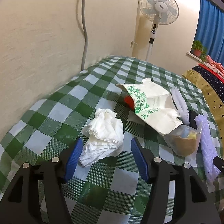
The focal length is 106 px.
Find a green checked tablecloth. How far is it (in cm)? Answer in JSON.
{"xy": [55, 110], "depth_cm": 14.9}
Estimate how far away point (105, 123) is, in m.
0.135
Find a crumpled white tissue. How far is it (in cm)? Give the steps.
Location: (105, 135)
Opposite edges: (89, 136), (123, 142)
Apparent size = sqrt((123 - 89)^2 + (142 - 136)^2) = 35 px
Actual size: about 4.2 cm
Distance = focal length * actual size / apparent size = 106 * 4.2 / 35 = 12.7 cm
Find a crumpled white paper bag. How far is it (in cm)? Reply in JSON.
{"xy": [151, 107], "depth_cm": 15.7}
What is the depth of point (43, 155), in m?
0.100
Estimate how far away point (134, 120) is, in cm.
17.7
